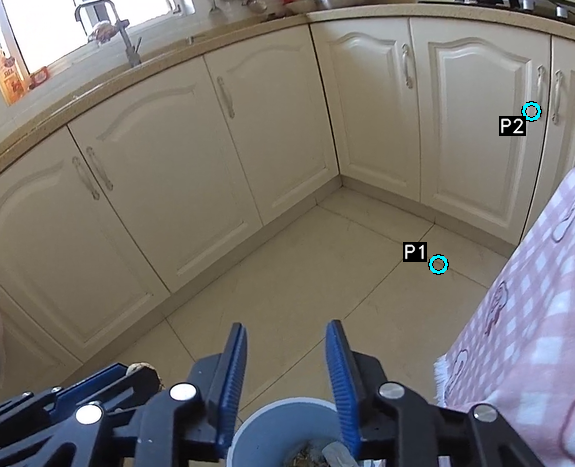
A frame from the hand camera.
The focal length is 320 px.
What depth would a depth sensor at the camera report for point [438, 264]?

0.979 m.

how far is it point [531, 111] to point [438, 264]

0.588 m.

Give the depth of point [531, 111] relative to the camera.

0.583 m.

